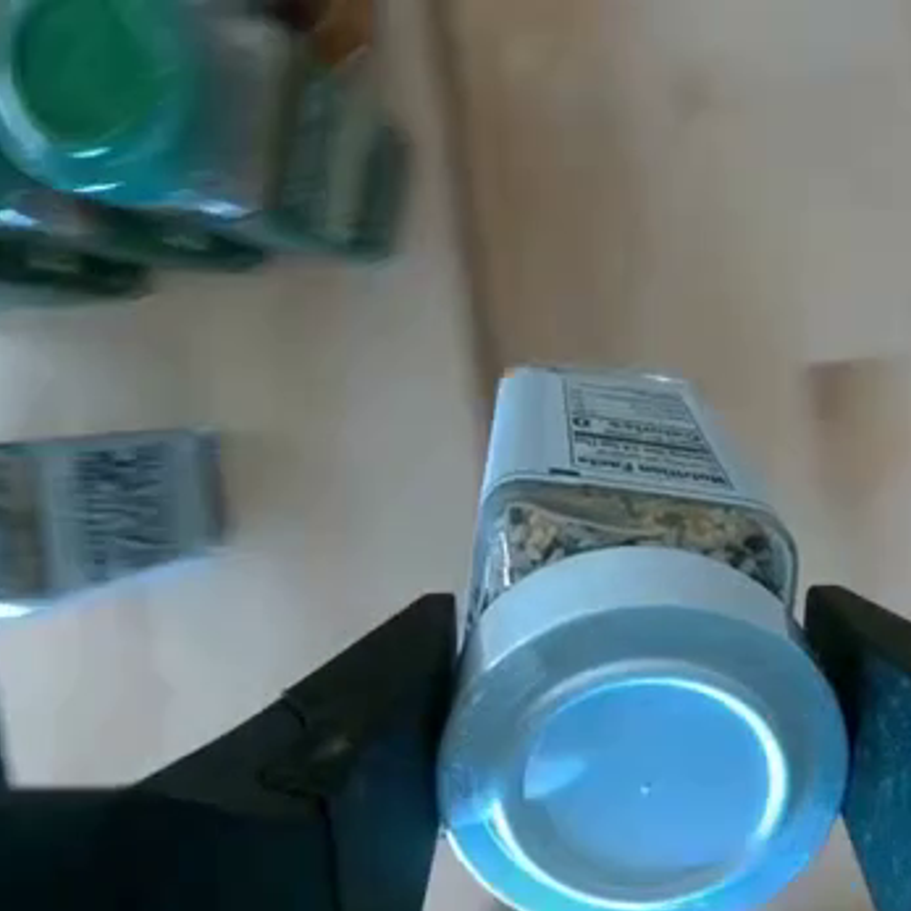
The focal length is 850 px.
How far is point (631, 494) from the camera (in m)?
0.105
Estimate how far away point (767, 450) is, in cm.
28.5
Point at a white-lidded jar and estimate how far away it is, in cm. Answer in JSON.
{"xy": [647, 744], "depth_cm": 8.5}
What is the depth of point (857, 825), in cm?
8.8
